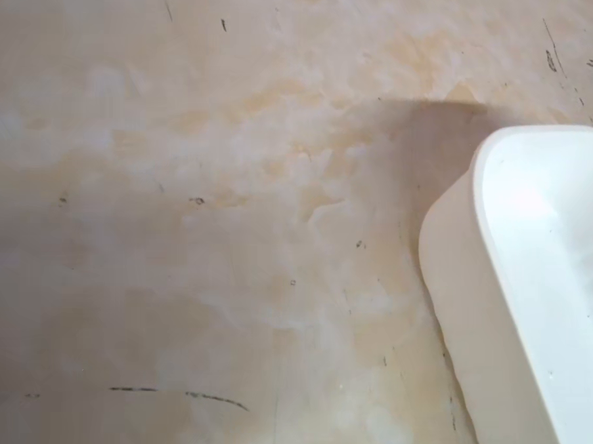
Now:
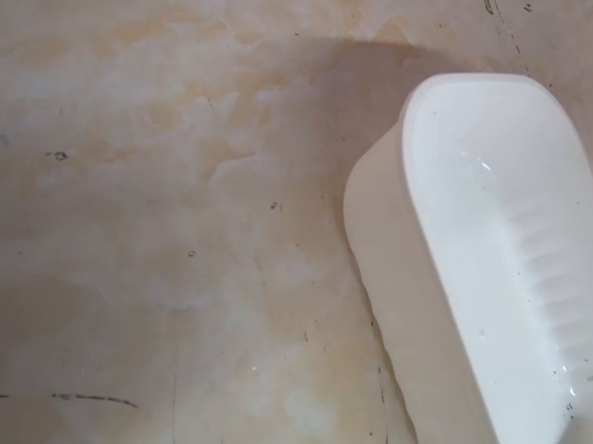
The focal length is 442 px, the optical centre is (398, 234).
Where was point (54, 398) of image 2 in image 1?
[187, 395]
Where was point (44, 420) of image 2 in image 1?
[179, 413]
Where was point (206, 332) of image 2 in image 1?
[302, 351]
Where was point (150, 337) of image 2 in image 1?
[258, 351]
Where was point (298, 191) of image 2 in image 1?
[379, 232]
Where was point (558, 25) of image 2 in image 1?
out of view
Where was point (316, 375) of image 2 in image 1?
[394, 398]
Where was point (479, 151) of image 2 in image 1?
[545, 198]
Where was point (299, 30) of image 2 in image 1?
[381, 95]
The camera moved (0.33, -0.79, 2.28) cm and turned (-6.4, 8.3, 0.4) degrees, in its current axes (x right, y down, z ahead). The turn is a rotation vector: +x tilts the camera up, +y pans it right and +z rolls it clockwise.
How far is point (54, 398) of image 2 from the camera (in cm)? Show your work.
In image 1: (187, 395)
Lens distortion: small, but non-square pixels can throw off triangulation
Depth by eye ≈ 13.7 cm
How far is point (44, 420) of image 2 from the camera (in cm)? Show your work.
In image 1: (179, 413)
Lens distortion: small, but non-square pixels can throw off triangulation
Depth by eye ≈ 13.4 cm
